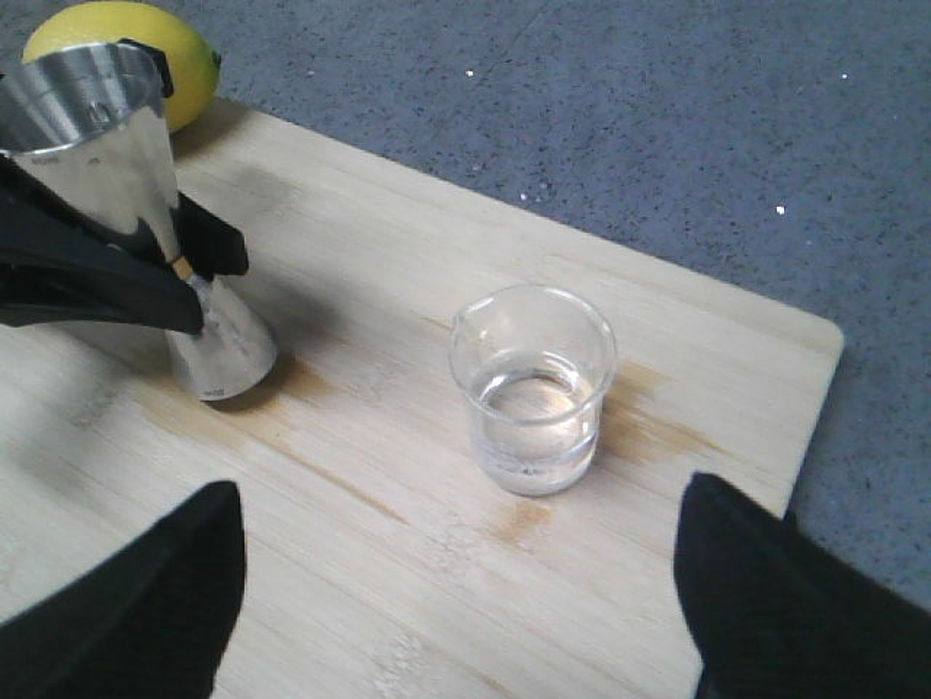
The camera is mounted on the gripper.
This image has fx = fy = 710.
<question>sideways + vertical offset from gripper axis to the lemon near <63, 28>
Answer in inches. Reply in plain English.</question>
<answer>To center the lemon near <63, 28> on the tool axis, the gripper moves 7.0 inches left and 3.4 inches up.</answer>
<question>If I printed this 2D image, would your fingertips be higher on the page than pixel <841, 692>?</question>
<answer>Yes.</answer>
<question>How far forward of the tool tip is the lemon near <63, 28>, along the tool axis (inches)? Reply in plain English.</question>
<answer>To be level with the lemon near <63, 28>, the gripper must still advance 9.9 inches.</answer>
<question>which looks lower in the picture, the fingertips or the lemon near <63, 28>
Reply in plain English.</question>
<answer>In the picture, the fingertips appear lower than the lemon near <63, 28>.</answer>
